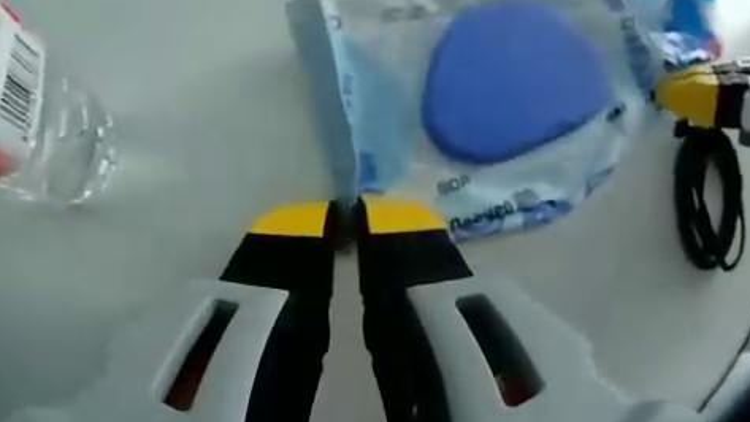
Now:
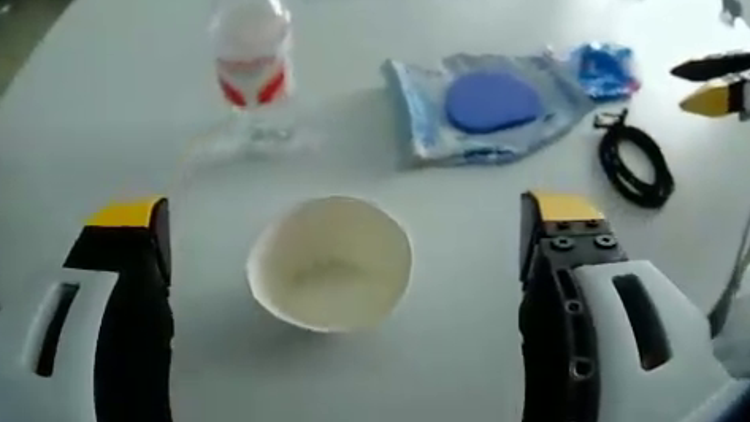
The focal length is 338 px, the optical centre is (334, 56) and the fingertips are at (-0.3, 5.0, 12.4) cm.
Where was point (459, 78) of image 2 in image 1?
[457, 19]
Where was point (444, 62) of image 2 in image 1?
out of view
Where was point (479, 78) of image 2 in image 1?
[495, 21]
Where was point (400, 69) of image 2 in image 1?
[329, 14]
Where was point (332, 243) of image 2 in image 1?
out of view
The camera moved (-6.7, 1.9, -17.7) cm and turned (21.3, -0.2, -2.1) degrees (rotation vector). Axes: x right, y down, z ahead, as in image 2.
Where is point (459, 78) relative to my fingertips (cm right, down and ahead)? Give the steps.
Match in image 1: (457, 19)
Lens distortion: small
With the camera's turn undone = (457, 19) rotated by (-21.3, 0.2, 2.1) degrees = (461, 152)
Shift in y = 152 - 78 = 74 px
Pixels from centre = 152 - 56 = 96 px
Depth = (focal length * move down - pixels from centre * move ahead) / shift = (338 * 1.9 - 96 * (-17.7)) / 74 = (642.2 - (-1699.2)) / 74 = 2341.4 / 74 = 31.6 cm
Right of the camera: about 12.2 cm
Down from the camera: about 2.2 cm
Offset = (right, down, depth) - fingertips = (12.2, 2.2, 31.6) - (-0.3, 5.0, 12.4) = (12.5, -2.8, 19.2) cm
Between the fingers? no
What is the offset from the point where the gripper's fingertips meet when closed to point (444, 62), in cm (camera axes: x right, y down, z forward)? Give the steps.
Match in image 1: out of view, so can't triangulate
Depth: about 34.3 cm
Right of the camera: about 11.6 cm
Down from the camera: about 0.7 cm
Offset = (right, down, depth) - fingertips = (11.6, 0.7, 34.3) - (-0.3, 5.0, 12.4) = (11.9, -4.3, 21.9) cm
Between the fingers? no
